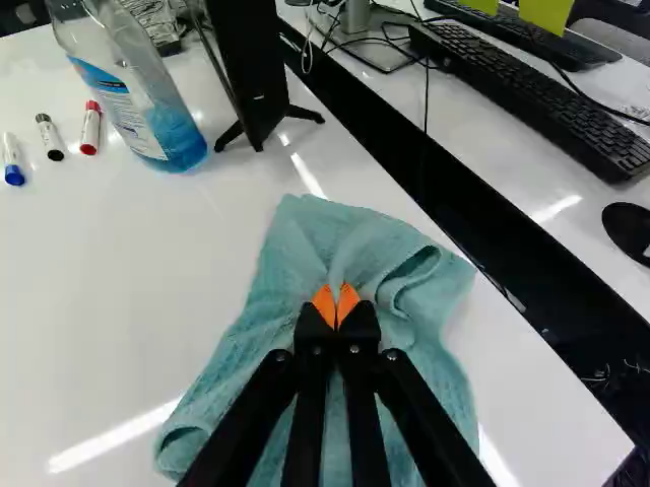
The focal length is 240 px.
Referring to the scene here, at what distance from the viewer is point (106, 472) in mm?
151

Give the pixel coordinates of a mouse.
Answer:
(628, 227)

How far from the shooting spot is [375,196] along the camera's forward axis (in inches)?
10.95

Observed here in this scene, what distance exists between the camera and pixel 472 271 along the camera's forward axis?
209 millimetres

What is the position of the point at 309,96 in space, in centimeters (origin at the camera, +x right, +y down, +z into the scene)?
(-4.0, -24.8, 38.2)

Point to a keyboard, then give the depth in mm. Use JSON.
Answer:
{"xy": [539, 91], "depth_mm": 340}

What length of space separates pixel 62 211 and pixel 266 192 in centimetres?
22.8

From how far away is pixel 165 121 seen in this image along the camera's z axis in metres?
0.247

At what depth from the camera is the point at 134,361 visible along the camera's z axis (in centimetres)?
18.7

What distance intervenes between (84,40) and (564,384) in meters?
0.475

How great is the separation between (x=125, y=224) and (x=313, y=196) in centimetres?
20.2

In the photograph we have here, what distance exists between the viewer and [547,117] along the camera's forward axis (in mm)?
310

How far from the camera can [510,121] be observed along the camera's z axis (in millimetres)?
347

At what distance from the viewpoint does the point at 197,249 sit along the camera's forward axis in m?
0.240

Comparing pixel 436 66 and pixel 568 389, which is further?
pixel 436 66

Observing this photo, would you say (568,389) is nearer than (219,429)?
No

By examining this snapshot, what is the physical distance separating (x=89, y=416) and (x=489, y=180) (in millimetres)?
431

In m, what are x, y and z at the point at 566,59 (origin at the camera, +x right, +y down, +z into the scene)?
(0.431, -0.362, 0.431)

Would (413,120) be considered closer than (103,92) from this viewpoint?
No
